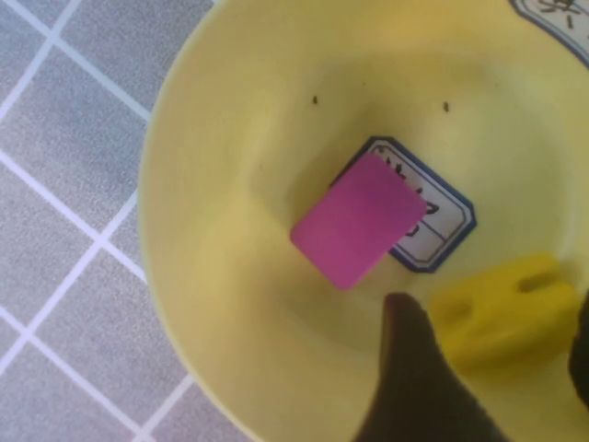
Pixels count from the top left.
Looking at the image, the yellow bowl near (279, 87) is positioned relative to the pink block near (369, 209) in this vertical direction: up.
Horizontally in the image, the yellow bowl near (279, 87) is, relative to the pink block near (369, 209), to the left.
